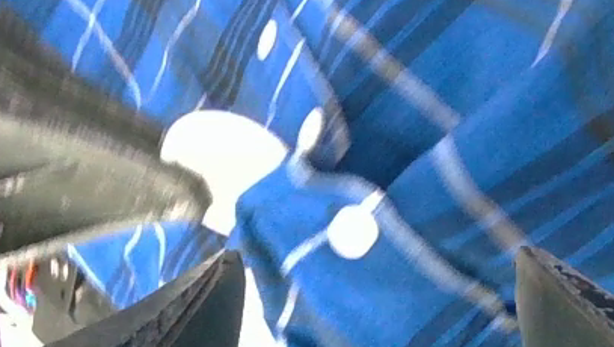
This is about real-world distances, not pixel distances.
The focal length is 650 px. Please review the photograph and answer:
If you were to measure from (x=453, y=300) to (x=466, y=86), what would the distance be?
7.3cm

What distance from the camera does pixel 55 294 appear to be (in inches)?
19.33

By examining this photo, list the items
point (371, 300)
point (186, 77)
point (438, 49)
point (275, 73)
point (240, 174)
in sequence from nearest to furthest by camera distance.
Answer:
point (240, 174) → point (371, 300) → point (438, 49) → point (275, 73) → point (186, 77)

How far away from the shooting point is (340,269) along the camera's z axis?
7.92 inches

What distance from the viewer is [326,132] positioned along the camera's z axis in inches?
10.41

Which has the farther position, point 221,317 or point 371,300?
point 371,300

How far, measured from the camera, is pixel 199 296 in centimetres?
11.6

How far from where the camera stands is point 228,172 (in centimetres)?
18.1

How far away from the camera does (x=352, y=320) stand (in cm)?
20.4

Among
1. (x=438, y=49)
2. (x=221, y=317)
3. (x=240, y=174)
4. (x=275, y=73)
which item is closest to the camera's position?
(x=221, y=317)

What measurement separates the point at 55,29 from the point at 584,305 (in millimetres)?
466

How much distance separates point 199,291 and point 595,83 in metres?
0.138

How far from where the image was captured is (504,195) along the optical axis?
199 millimetres

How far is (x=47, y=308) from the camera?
0.499 metres

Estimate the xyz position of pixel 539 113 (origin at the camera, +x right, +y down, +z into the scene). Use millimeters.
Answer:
(72, -18, 195)

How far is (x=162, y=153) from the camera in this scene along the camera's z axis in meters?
0.184

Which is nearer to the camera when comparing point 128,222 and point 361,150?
point 128,222

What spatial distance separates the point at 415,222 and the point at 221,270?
93 millimetres

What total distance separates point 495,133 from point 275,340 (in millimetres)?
98

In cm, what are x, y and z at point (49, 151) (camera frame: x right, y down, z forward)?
(-6.8, -0.6, 18.3)

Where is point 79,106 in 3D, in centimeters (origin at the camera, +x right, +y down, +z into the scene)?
(-6.1, -1.8, 18.5)

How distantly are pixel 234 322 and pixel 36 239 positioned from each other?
0.292 ft

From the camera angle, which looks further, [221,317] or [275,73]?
[275,73]
